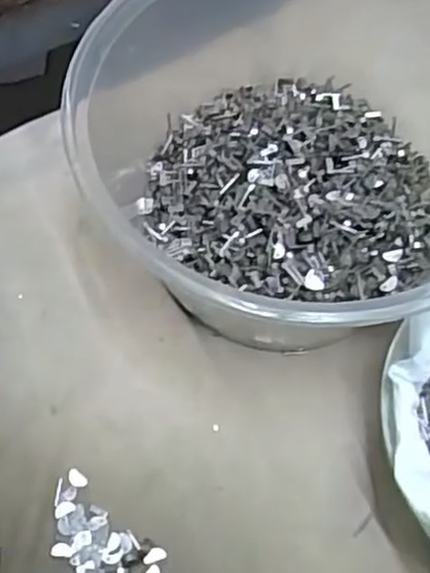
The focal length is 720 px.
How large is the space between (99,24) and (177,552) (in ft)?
0.55

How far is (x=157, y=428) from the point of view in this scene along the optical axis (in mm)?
240

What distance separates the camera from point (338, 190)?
0.26 m

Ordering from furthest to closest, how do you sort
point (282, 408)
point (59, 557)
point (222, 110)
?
point (222, 110), point (282, 408), point (59, 557)

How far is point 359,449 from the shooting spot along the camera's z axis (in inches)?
9.64

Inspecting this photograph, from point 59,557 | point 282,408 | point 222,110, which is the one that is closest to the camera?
point 59,557

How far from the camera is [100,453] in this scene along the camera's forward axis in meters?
0.24

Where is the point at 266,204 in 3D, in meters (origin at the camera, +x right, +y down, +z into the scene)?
(0.017, -0.028, 0.250)

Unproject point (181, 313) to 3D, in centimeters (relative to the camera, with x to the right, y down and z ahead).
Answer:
(-1.2, 1.0, 26.0)

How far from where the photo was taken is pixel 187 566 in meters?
0.22

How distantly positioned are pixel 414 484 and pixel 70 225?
0.492 ft

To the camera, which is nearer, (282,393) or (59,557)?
(59,557)

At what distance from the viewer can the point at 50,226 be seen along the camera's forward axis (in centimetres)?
26.9

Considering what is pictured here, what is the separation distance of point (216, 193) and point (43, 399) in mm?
94

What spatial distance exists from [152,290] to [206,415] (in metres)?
0.05

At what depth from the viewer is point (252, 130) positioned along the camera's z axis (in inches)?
10.22

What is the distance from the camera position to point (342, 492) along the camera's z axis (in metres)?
0.24

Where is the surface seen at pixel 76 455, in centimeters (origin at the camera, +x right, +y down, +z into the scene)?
(-4.6, 5.6, 23.5)

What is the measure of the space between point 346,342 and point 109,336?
85mm

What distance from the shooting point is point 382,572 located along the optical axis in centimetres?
22.6

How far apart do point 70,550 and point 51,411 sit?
45 millimetres

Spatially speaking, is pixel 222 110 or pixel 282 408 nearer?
pixel 282 408

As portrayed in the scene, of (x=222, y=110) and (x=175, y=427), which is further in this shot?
(x=222, y=110)
